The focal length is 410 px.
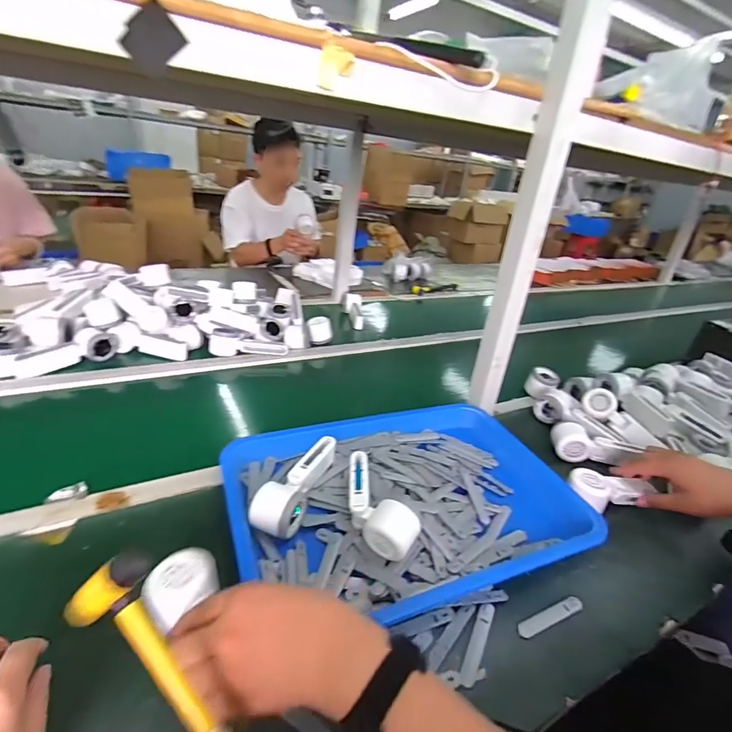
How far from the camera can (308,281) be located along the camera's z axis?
5.036ft

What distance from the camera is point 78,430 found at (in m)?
1.240

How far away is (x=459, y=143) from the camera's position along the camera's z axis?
121.8cm

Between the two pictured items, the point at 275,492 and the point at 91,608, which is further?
the point at 275,492

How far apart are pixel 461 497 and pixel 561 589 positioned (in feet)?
0.535

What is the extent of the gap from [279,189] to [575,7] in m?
1.386

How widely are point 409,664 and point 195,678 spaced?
161mm

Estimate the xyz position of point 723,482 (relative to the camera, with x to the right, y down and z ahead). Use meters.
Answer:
(0.495, 0.162, 0.574)

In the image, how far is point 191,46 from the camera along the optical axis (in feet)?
1.300

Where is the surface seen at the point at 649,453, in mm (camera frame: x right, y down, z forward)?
(447, 137, 652)

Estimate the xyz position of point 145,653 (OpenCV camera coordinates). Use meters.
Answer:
(-0.146, 0.191, 0.274)

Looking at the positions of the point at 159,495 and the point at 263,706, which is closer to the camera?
the point at 263,706

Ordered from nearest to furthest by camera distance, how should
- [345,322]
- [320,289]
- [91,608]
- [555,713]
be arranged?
1. [91,608]
2. [555,713]
3. [345,322]
4. [320,289]

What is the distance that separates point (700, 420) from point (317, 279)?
1147 millimetres

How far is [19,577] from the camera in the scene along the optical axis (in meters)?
0.457

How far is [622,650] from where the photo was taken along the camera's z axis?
46.5cm

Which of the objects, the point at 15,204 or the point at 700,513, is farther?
the point at 15,204

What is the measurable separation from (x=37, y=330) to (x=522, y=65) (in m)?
1.047

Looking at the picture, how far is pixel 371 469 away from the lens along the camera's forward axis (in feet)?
2.054

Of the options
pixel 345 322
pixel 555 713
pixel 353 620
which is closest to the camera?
pixel 353 620

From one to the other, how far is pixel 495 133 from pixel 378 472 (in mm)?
1019

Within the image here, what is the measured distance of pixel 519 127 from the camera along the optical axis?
62.4cm

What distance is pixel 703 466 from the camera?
0.587 m
